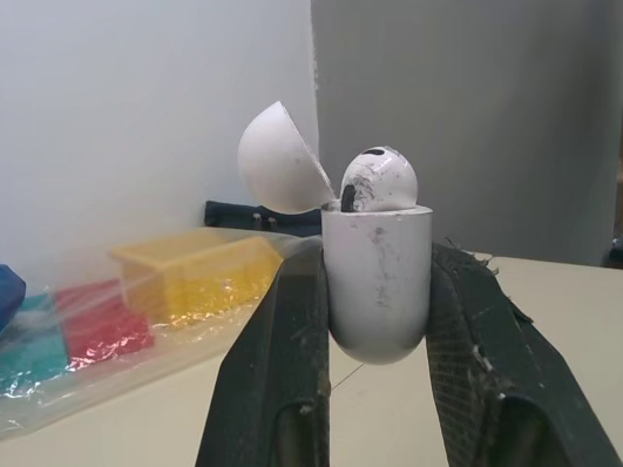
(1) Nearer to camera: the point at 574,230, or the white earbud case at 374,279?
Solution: The white earbud case at 374,279.
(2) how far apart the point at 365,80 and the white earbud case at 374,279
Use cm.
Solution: 86.3 centimetres.
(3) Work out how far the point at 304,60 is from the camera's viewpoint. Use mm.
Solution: 899 millimetres.
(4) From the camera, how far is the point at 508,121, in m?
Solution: 0.822 metres.
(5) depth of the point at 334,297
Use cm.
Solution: 8.3 centimetres.
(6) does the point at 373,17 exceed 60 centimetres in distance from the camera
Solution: Yep.
